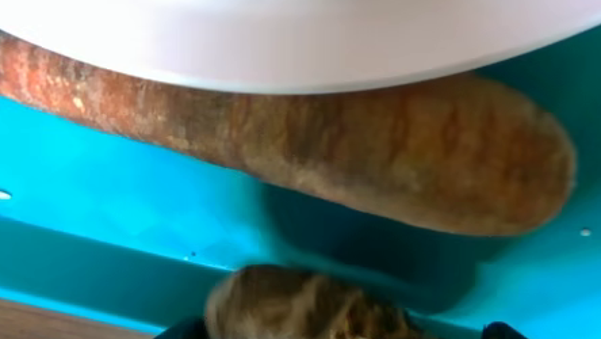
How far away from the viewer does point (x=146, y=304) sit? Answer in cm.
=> 12.1 cm
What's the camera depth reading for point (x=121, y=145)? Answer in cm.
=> 10.9 cm
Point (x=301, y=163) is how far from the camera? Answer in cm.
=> 6.9 cm
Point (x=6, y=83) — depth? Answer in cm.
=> 8.4 cm
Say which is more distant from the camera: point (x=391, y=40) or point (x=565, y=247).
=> Point (x=565, y=247)
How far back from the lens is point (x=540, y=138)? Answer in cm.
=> 6.2 cm
